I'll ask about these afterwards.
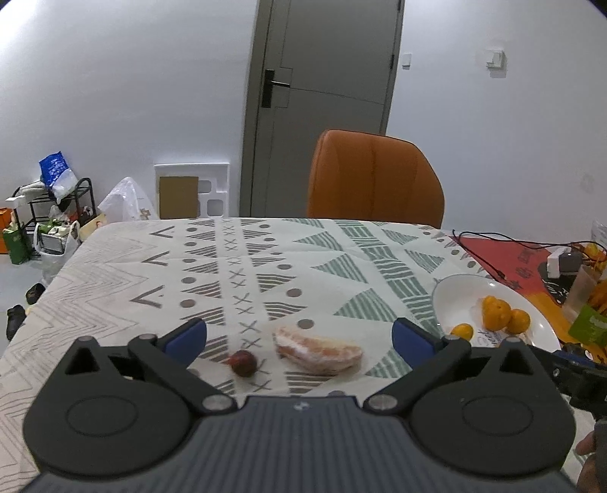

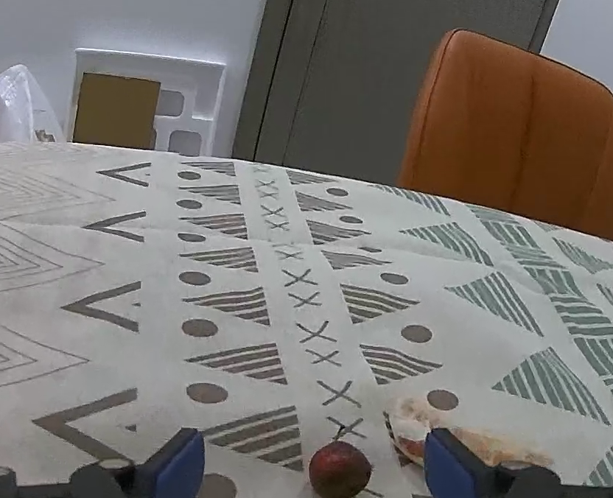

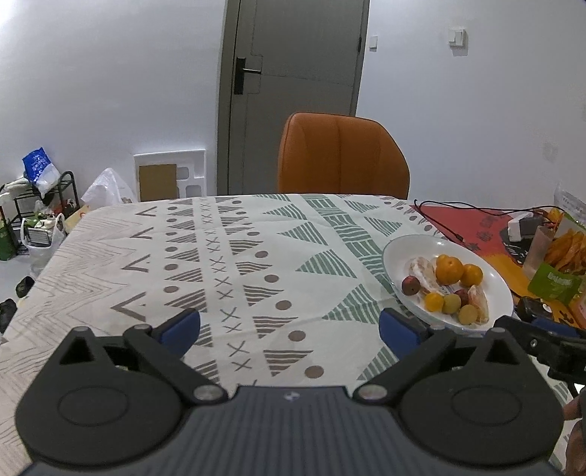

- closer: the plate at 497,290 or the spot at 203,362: the spot at 203,362
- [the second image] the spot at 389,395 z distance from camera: 25.4 cm
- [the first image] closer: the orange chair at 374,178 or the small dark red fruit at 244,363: the small dark red fruit
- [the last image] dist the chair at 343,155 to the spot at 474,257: 56.1 cm
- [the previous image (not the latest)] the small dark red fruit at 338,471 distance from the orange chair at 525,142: 68.8 cm
